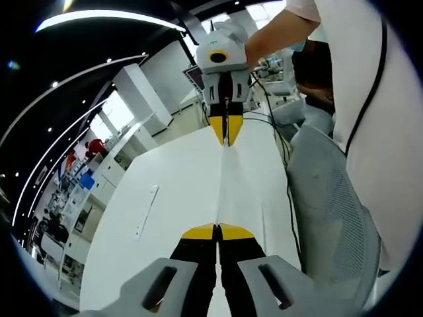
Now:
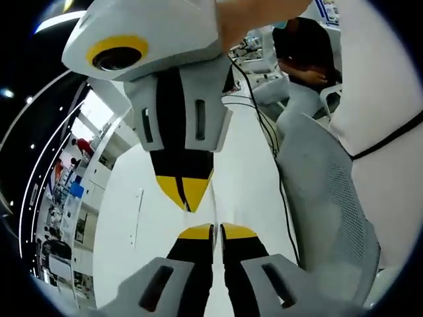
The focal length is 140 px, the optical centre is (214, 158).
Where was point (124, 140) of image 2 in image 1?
[142, 144]
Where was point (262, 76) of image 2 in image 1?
[282, 98]
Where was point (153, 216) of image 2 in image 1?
[164, 211]
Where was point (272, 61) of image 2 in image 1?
[291, 84]
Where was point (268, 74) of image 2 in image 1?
[287, 96]
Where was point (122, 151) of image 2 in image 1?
[138, 153]
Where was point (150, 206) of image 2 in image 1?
[163, 201]
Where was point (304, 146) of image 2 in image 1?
[310, 153]
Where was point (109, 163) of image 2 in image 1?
[124, 163]
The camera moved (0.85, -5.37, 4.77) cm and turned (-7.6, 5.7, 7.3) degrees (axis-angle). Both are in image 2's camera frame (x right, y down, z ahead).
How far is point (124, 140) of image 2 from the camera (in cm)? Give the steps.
Match in image 1: (142, 144)
Lens distortion: too large to triangulate
Depth by eye ≈ 252.9 cm
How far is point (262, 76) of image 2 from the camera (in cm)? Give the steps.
Match in image 1: (282, 98)
Lens distortion: too large to triangulate
Depth by eye ≈ 167.4 cm
